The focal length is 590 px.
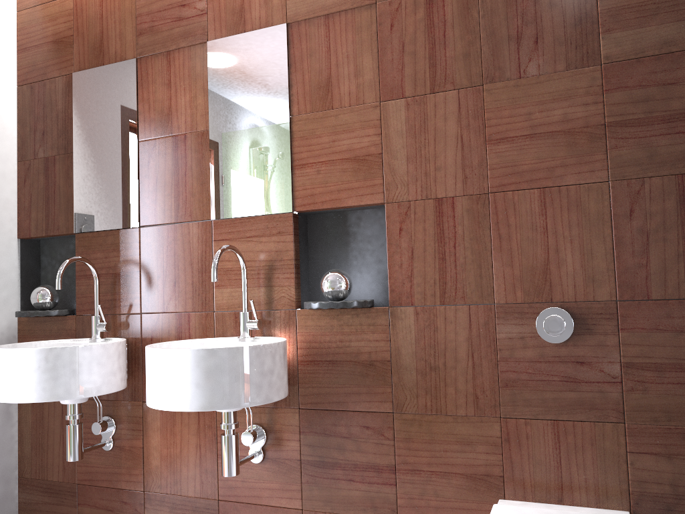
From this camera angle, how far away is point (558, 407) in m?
1.61

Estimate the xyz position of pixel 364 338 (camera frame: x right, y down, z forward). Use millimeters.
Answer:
(67, 253, 1832)

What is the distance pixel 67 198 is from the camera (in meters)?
2.33

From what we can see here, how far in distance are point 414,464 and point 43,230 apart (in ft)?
5.55

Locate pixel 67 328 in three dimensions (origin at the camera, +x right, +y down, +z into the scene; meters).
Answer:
(-1.06, 0.28, 2.30)

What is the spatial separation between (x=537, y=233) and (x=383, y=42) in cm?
76

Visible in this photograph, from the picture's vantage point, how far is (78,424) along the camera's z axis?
6.70 ft

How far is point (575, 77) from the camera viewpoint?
5.33 ft

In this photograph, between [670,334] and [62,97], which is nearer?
[670,334]

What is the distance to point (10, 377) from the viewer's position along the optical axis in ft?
6.00

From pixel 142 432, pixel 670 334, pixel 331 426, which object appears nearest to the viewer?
pixel 670 334

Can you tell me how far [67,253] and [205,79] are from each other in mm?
975

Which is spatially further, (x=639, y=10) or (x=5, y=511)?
(x=5, y=511)

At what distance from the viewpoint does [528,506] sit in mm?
1588

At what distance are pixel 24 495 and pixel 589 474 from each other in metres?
2.09

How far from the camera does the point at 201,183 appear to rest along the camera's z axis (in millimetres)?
2088

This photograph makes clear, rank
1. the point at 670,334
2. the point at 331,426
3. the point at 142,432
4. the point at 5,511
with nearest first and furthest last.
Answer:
the point at 670,334 < the point at 331,426 < the point at 142,432 < the point at 5,511

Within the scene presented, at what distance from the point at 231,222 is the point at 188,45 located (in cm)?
67

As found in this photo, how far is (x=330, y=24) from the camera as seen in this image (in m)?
1.93

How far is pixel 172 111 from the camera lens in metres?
2.15

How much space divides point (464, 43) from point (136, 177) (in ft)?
4.12

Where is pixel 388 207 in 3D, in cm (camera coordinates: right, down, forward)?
(14, -15, 182)

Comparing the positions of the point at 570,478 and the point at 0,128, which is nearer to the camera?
the point at 570,478
